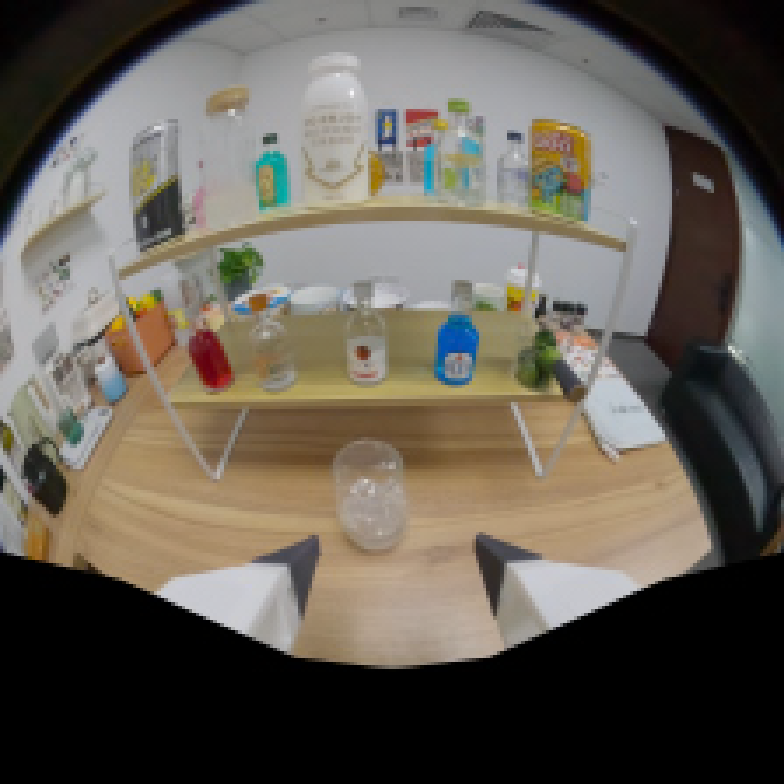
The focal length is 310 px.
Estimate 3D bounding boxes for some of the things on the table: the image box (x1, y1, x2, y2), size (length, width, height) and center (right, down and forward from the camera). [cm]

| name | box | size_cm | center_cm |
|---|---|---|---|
| clear glass cup | [332, 441, 406, 550] | [6.6, 6.2, 13.2] | [-2.0, 11.8, 29.2] |

